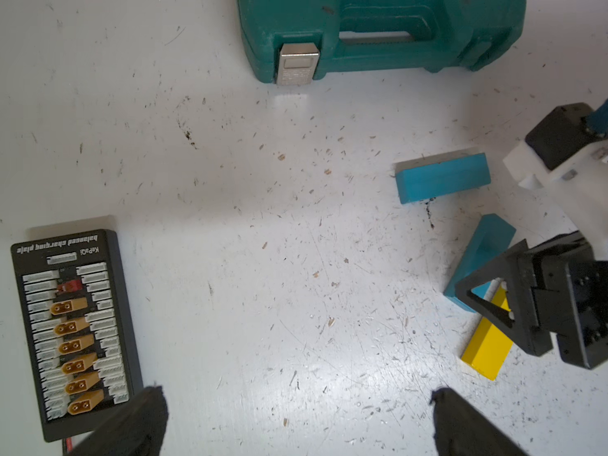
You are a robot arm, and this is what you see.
What's the distance from my viewpoint to the blue block @ <432, 180>, in inches? -> 10.4 inches
Between the black charging board @ <68, 269> and the yellow block @ <487, 350>, which is nearer the lens? -> the black charging board
Longest visible extent of the blue block @ <432, 180>, in inches? -> 3.7 inches
How far are the blue block @ <432, 180> and the yellow block @ <487, 350> from each other, in inches? -> 6.5 inches
